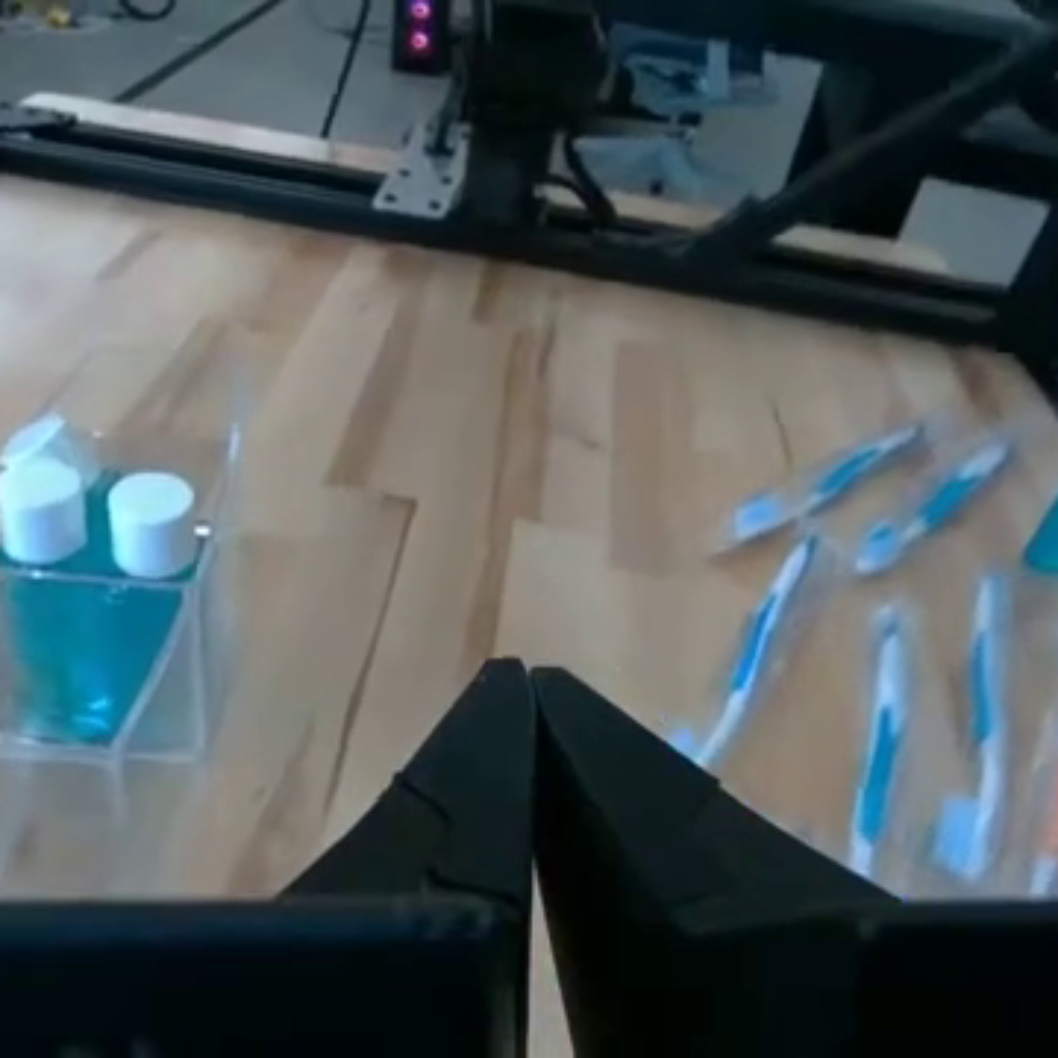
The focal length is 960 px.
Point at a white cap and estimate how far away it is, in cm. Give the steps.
Position in the image: (148, 501)
Edges: (148, 473), (155, 578)
Apparent size = √((155 - 148)² + (578 - 473)²) = 105 px
True size ≈ 2.9 cm
Distance = focal length · true size / apparent size = 960 · 2.9 / 105 = 26.5 cm
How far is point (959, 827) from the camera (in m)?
0.314
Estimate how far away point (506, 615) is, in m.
0.378
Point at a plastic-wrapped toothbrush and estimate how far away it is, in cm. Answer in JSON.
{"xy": [971, 812], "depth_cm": 31.9}
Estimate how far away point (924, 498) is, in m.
0.477
